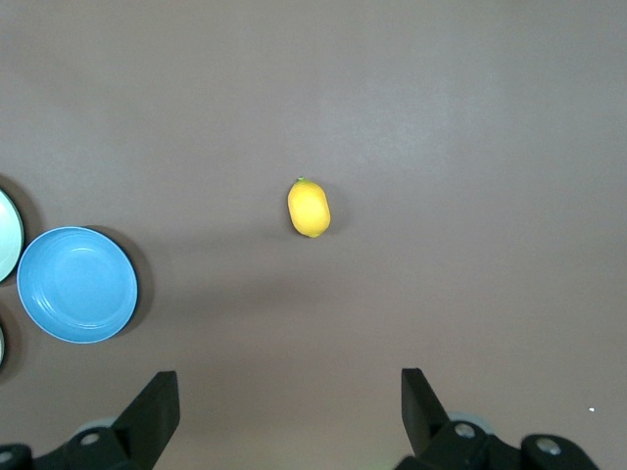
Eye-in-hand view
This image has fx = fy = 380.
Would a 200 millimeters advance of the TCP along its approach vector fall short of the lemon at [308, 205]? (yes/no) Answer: Yes
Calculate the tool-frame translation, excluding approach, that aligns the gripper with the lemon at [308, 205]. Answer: Right 3 millimeters, then up 60 millimeters
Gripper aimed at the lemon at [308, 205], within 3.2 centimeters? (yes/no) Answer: No
